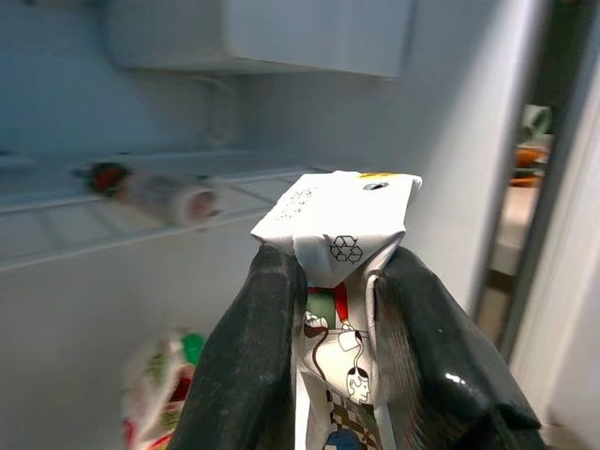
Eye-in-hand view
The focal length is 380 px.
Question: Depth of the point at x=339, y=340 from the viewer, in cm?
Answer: Roughly 9.5 centimeters.

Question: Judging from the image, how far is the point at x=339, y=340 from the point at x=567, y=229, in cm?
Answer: Somewhere around 27.0 centimeters.

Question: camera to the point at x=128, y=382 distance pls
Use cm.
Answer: Looks like 28.3 centimeters.

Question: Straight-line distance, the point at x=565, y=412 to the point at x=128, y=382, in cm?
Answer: It's about 34.3 centimeters.

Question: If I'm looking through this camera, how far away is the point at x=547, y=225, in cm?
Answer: Somewhere near 29.5 centimeters.

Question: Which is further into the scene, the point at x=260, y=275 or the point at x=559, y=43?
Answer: The point at x=559, y=43 is the farther one.

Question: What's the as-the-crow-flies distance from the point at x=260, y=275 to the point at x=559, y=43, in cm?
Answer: It's about 30.7 centimeters.

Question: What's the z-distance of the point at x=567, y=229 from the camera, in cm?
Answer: 28.6 centimeters or so.

